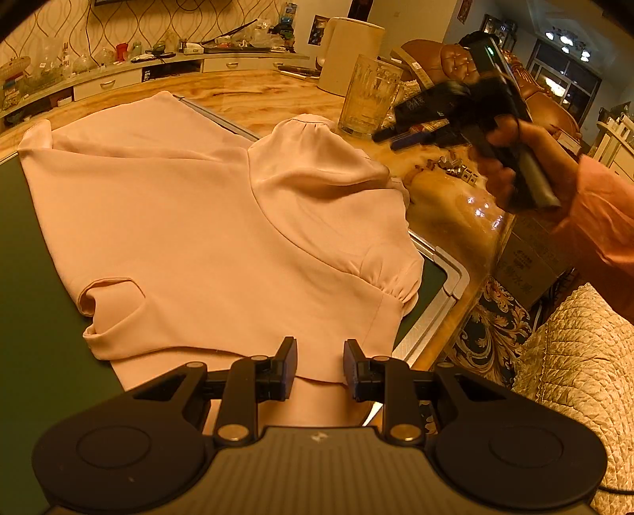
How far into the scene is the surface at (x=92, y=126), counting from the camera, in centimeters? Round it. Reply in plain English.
Measured from the camera, the surface at (x=92, y=126) is 34 centimeters away.
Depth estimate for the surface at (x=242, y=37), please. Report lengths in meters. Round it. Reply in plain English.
The distance from the camera to the surface at (x=242, y=37) is 1.53 meters.
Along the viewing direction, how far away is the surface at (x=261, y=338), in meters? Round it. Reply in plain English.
The estimated depth of the surface at (x=261, y=338) from the camera is 0.17 meters.
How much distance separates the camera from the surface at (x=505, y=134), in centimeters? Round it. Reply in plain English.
Seen from the camera, the surface at (x=505, y=134) lies at a depth of 20 centimeters.
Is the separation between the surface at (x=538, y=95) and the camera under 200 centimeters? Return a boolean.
true
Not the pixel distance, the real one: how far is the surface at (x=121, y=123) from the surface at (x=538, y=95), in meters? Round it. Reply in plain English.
Measured in 3D, the distance from the surface at (x=121, y=123) to the surface at (x=538, y=95) is 1.92 meters.
